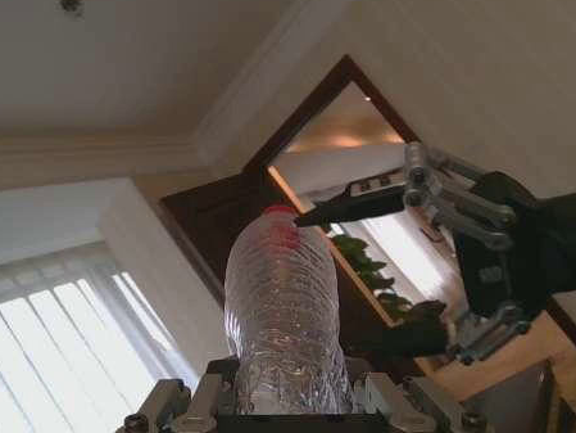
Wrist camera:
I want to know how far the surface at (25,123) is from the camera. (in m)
2.147m
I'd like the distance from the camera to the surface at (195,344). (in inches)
100.1in
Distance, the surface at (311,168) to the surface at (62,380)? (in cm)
179.0cm
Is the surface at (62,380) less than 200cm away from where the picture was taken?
nope
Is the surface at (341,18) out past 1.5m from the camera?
yep
